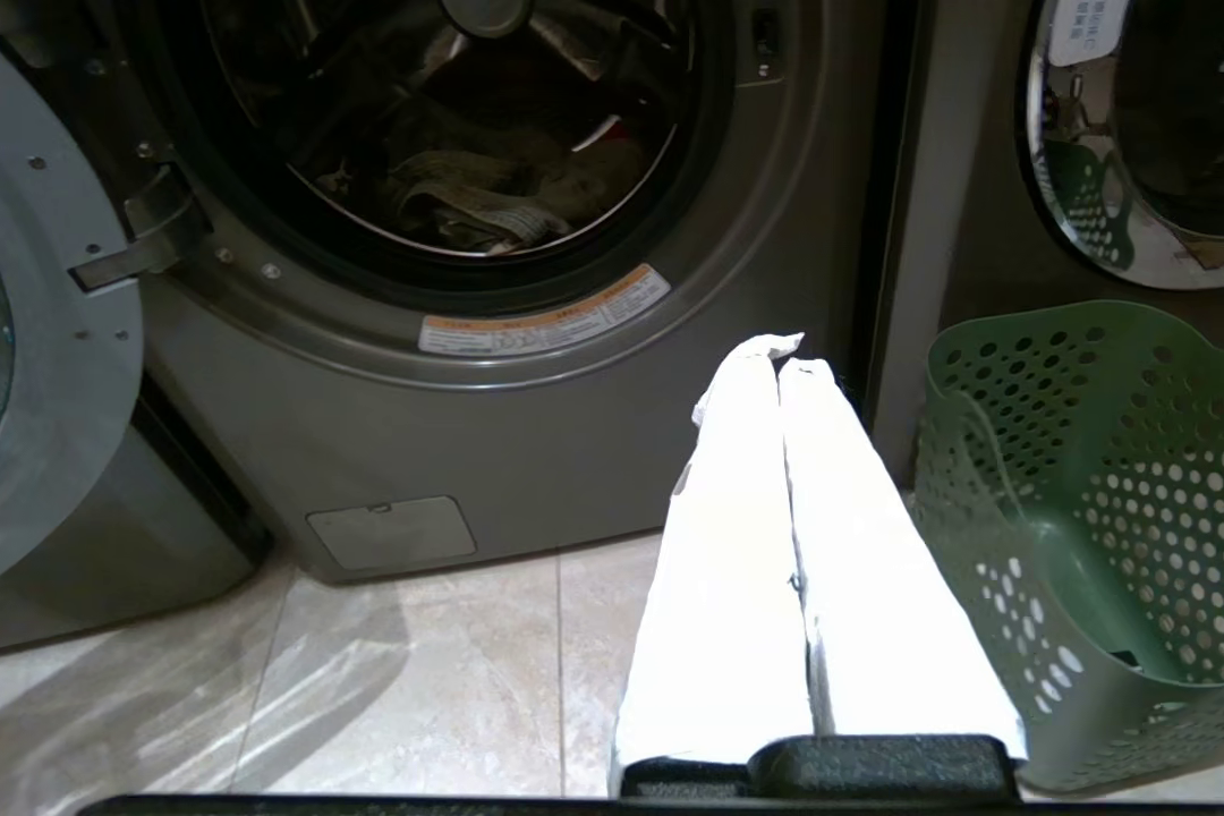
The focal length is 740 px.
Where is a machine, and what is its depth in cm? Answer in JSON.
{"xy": [477, 205], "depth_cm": 73.6}
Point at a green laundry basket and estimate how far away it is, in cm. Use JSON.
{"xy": [1188, 576], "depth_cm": 73.6}
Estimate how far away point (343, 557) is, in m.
0.85
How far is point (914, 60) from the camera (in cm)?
61.4
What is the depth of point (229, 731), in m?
0.79
